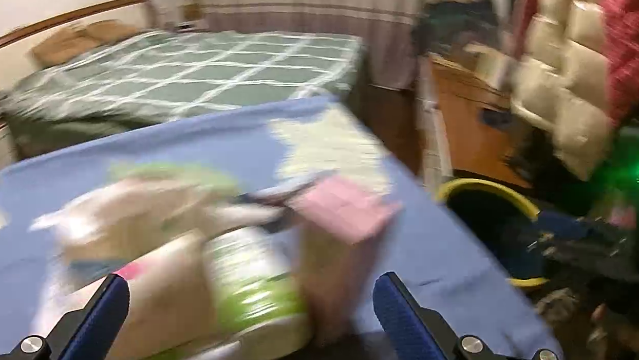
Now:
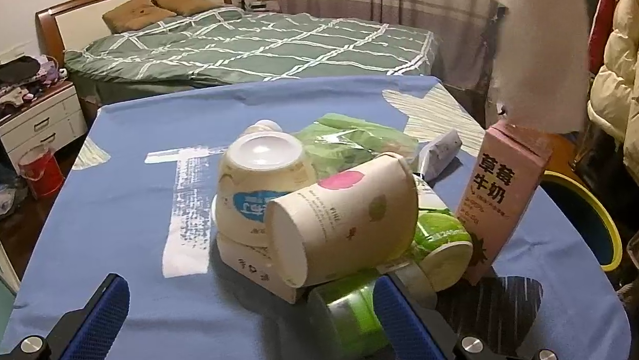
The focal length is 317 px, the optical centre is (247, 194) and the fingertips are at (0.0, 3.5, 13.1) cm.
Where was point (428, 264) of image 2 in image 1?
[244, 342]
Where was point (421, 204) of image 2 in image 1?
[246, 277]
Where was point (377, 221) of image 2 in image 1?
[164, 309]
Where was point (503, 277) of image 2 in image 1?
[367, 333]
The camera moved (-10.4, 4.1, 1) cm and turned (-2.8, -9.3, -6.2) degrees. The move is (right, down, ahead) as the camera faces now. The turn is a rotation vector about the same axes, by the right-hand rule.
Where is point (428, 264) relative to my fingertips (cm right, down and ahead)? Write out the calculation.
Match in image 1: (244, 342)
Lens distortion: too large to triangulate
Depth ~ 18.2 cm
Right of the camera ~ 12.0 cm
Down from the camera ~ 4.7 cm
From the fingertips = (right, down, depth) - fingertips = (12.0, 4.7, 18.2) - (0.0, 3.5, 13.1) = (12.0, 1.2, 5.1) cm
Between the fingers? no
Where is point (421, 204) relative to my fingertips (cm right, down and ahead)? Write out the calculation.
Match in image 1: (246, 277)
Lens distortion: too large to triangulate
Depth ~ 21.2 cm
Right of the camera ~ 13.1 cm
Down from the camera ~ 0.8 cm
From the fingertips = (right, down, depth) - fingertips = (13.1, 0.8, 21.2) - (0.0, 3.5, 13.1) = (13.1, -2.7, 8.1) cm
Between the fingers? no
